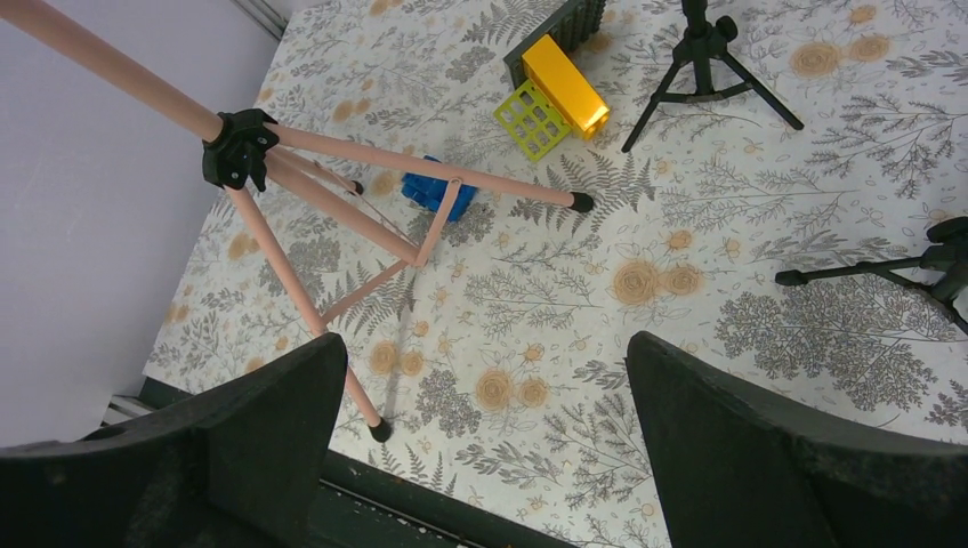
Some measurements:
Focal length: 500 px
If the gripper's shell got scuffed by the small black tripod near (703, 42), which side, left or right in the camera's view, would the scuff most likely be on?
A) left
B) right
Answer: B
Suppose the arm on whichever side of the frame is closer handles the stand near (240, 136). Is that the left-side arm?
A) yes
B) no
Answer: A
